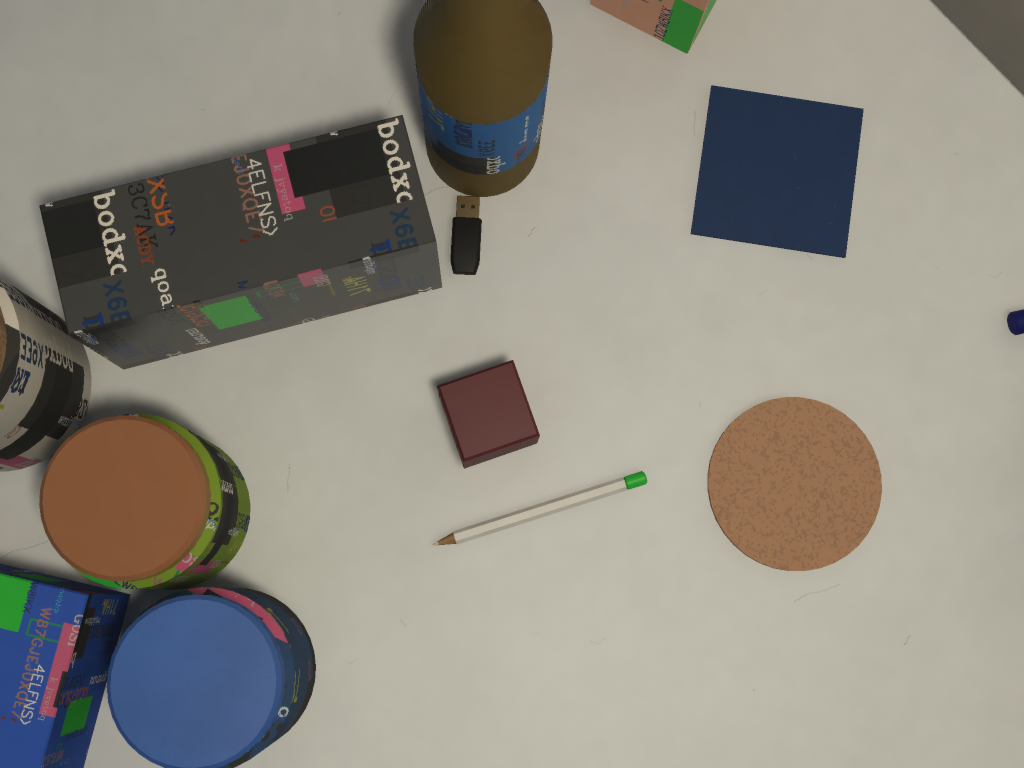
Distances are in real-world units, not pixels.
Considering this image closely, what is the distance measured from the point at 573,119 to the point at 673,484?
0.654ft

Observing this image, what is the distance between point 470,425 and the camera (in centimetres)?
67.9

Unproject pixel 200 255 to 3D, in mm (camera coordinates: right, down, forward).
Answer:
(-139, -57, 629)

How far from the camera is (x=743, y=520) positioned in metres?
0.71

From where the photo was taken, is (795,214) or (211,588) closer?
(211,588)

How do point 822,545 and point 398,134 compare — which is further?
point 822,545

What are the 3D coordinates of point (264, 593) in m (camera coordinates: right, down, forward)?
(-0.122, 0.104, 0.695)

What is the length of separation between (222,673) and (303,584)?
114 millimetres

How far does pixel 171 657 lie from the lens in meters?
0.60

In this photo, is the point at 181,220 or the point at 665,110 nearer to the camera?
the point at 181,220

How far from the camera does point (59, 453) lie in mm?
606

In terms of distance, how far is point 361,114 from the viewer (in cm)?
74.2

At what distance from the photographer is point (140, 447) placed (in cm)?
60.7

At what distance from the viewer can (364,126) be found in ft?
2.10

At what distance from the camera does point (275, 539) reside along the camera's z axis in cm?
70.8

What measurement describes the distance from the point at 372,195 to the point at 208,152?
145mm

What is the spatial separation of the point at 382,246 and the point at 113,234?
0.395 ft
